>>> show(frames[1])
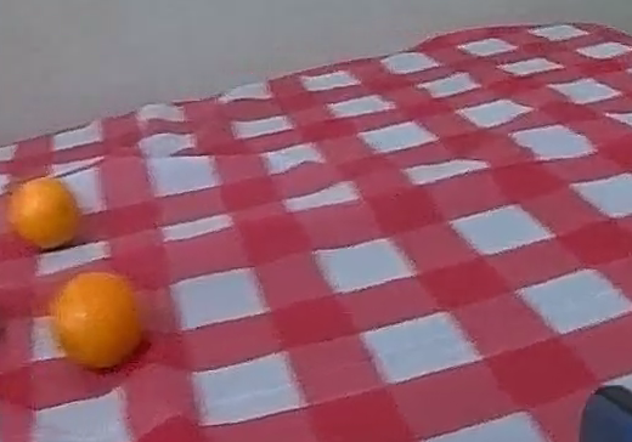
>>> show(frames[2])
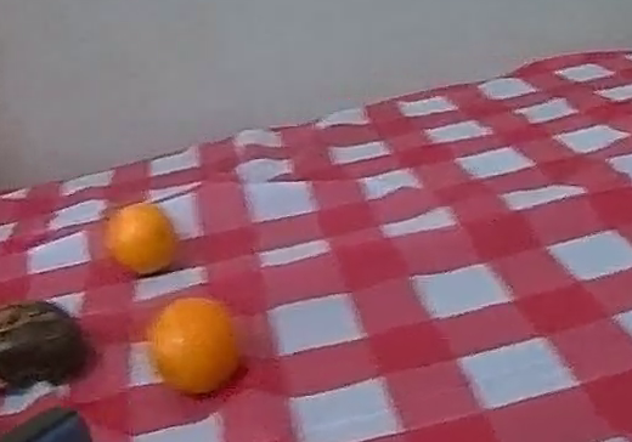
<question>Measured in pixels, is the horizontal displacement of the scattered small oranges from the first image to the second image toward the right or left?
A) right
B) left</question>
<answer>A</answer>
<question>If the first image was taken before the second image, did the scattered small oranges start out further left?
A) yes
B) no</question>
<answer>A</answer>
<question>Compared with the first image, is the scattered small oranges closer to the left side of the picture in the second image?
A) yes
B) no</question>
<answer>B</answer>
